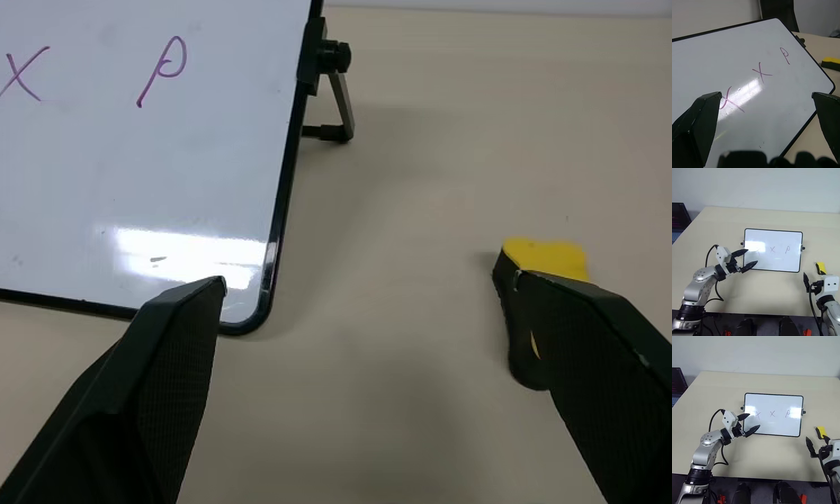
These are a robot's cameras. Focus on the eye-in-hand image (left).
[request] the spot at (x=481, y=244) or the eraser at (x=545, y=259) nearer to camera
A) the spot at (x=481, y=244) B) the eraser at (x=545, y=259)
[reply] B
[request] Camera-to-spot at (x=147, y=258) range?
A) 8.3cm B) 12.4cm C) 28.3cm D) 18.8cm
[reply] D
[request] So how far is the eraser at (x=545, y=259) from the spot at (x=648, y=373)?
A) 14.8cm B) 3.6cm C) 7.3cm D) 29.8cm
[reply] A
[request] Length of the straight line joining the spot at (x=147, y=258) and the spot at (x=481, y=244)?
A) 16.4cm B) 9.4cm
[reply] A
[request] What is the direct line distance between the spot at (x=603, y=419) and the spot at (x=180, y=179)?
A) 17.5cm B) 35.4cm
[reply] A
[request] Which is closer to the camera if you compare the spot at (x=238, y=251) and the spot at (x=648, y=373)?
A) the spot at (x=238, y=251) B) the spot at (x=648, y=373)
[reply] B
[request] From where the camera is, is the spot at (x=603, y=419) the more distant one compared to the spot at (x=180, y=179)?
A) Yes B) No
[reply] B
